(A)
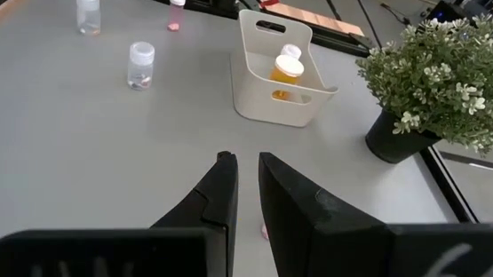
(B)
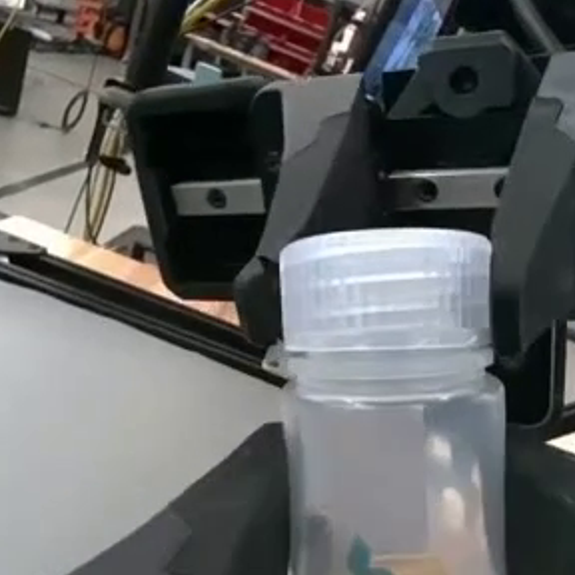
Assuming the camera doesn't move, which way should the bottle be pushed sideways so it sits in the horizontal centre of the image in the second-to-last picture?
Right.
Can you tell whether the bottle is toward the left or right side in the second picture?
Right.
